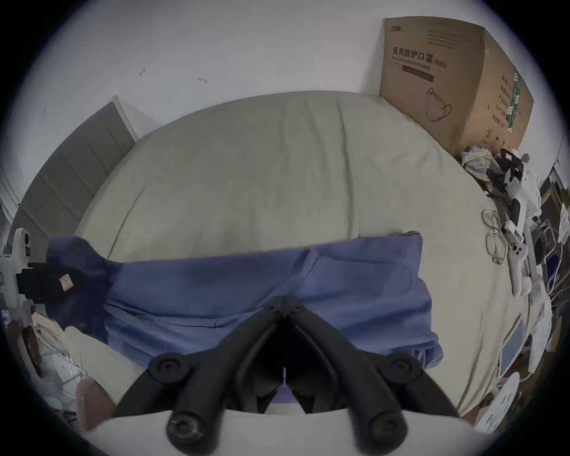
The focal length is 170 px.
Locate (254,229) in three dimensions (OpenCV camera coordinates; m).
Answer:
(-0.042, 0.001, 0.231)

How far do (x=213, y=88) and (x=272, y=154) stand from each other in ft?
2.35

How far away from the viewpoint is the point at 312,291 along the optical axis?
16.0 centimetres

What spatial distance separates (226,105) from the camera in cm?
63.6

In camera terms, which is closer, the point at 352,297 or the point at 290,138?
the point at 352,297

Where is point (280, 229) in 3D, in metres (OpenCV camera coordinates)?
(-0.006, 0.001, 0.227)

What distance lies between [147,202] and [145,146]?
53.3cm

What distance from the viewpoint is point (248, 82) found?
2.019 ft

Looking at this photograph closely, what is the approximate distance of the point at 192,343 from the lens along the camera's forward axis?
0.15m

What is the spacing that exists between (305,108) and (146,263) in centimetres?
61.6

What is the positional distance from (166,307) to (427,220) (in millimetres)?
405

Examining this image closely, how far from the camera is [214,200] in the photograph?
0.27 m

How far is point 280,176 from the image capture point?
285 millimetres

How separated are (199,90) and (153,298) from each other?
0.96m

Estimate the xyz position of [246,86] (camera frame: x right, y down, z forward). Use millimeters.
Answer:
(-190, -708, 631)

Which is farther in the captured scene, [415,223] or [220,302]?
[415,223]

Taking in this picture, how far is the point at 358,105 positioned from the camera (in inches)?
19.58

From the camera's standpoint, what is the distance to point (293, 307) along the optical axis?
87 mm

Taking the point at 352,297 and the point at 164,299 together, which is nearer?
the point at 352,297

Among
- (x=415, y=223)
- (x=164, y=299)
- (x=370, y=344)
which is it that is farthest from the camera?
(x=415, y=223)

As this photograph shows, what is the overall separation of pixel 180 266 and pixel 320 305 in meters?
0.19

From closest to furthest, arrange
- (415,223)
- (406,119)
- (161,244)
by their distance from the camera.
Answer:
(415,223) < (161,244) < (406,119)

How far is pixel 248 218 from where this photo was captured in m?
0.24
